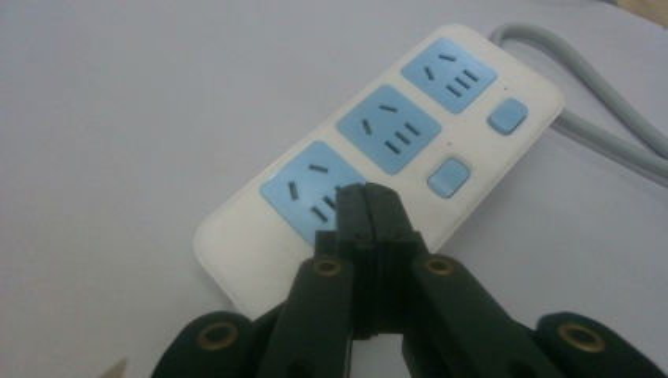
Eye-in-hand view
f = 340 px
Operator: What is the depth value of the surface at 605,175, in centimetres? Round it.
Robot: Approximately 17 centimetres.
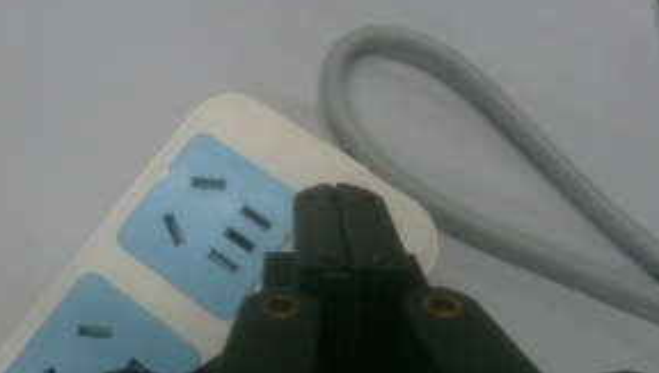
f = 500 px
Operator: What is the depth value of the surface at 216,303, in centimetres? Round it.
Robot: Approximately 11 centimetres.
